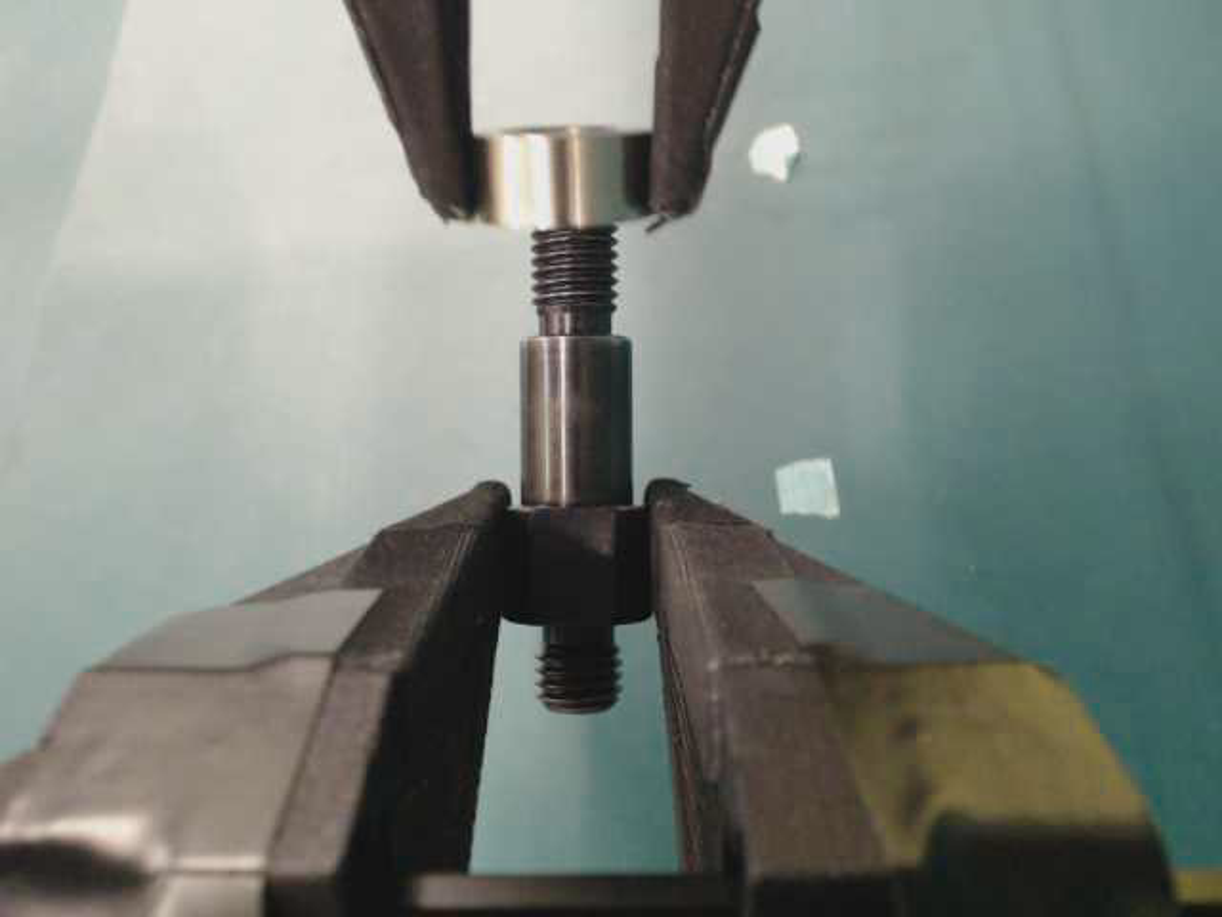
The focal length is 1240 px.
1. How long is the washer in actual size? In centimeters, please.
2.1
2. To pick up the washer, how wide is it across? In centimeters, please.
1.2
